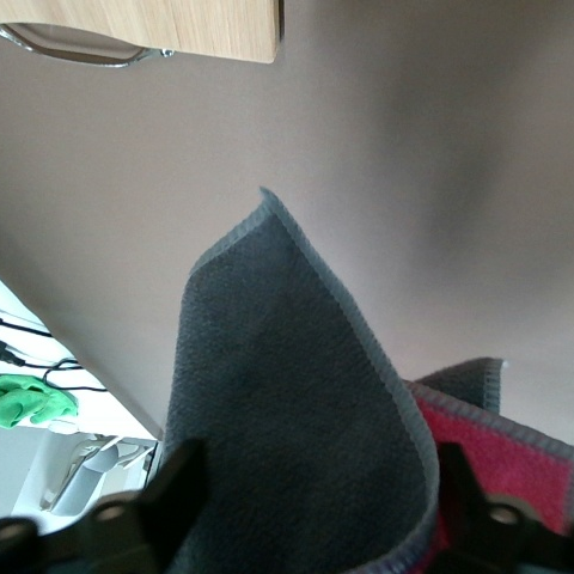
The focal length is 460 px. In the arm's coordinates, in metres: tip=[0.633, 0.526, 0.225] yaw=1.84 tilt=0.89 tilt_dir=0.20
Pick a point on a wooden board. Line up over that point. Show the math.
Wooden board: at (226, 29)
Spot straight below the gripper: (367, 79)
Gap right in the picture ≈ -0.075 m
Gap up in the picture ≈ 0.035 m
Picture right, in the arm's axes = (cos(yaw), sin(yaw)) = (cos(1.84), sin(1.84)) = (-0.266, 0.964)
Picture up, in the arm's axes = (-sin(yaw), cos(yaw)) = (-0.964, -0.266)
Move = gap right * picture right + gap up * picture up = -0.075 * (-0.266, 0.964) + 0.035 * (-0.964, -0.266) = (-0.014, -0.082) m
New position = tip + move = (0.633, 0.526) + (-0.014, -0.082) = (0.619, 0.444) m
Distance to move = sqrt((-0.014)^2 + (-0.082)^2) = 0.083 m
Lined up before the move (within 0.02 m)? 0.083 >= 0.02, so no
